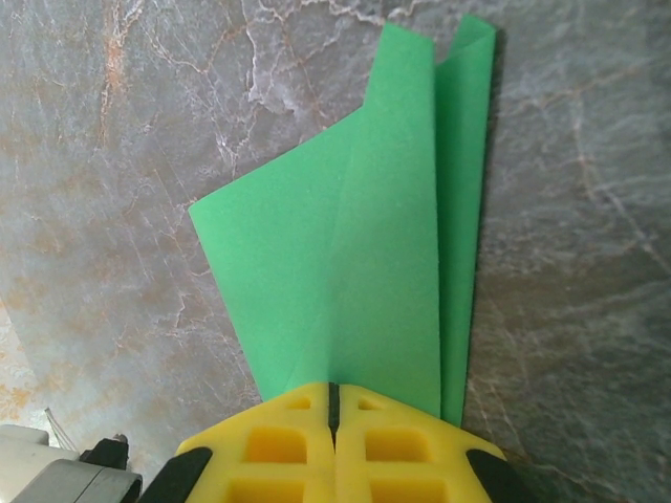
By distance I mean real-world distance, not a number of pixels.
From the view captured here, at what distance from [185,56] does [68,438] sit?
0.62 m

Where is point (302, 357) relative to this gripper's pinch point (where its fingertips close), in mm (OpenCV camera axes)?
(-9, -10, 2)

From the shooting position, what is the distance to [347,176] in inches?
2.72

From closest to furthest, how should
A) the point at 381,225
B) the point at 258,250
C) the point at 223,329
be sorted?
the point at 381,225 < the point at 258,250 < the point at 223,329

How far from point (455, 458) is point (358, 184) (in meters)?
0.04

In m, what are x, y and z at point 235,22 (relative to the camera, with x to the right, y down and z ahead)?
(-0.020, -0.043, 0.077)

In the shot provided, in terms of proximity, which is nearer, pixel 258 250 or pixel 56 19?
pixel 258 250

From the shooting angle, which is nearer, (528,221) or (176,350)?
(528,221)

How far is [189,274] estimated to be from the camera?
0.13 meters

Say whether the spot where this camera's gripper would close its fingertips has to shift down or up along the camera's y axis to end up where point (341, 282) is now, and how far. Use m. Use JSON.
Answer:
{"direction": "up", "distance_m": 0.029}

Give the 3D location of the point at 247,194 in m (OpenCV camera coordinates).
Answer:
(-0.020, -0.012, 0.090)

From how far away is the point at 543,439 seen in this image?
0.205 feet

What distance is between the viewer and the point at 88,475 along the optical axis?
0.337ft

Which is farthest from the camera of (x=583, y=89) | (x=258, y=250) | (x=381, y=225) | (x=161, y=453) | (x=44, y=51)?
(x=161, y=453)

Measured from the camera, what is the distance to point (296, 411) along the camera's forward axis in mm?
75

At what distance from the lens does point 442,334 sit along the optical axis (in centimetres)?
6.8

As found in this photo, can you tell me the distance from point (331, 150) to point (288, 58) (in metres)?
0.02

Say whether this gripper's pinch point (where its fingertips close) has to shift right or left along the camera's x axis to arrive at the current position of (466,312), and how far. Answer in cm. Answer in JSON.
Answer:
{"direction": "right", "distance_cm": 1.9}

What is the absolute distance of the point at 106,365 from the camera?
0.24 metres

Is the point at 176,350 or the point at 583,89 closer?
the point at 583,89

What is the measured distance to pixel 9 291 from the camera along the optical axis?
44.3 centimetres

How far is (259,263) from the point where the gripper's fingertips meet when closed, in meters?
0.04

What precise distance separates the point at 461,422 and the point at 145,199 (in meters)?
0.11

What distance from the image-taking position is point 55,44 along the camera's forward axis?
0.451 ft

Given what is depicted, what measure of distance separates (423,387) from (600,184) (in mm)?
45

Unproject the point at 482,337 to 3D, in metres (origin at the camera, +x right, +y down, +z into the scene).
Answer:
(0.022, 0.014, 0.064)
